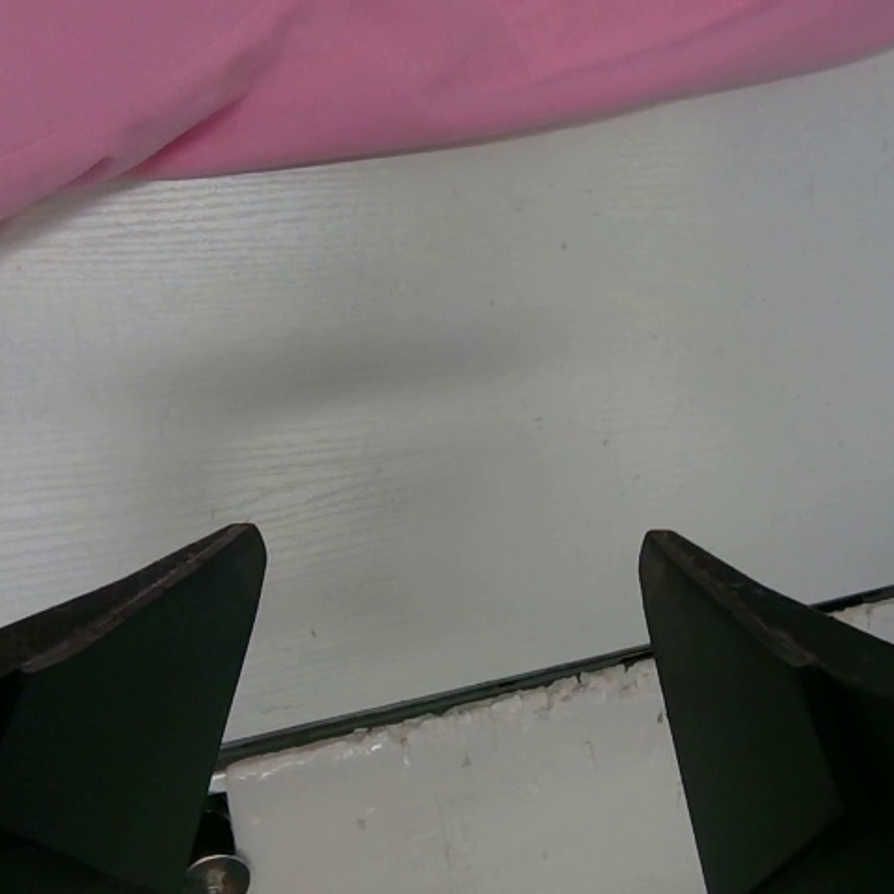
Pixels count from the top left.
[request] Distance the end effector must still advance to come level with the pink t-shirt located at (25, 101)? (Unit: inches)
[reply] 6.0
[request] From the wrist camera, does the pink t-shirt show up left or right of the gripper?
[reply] left
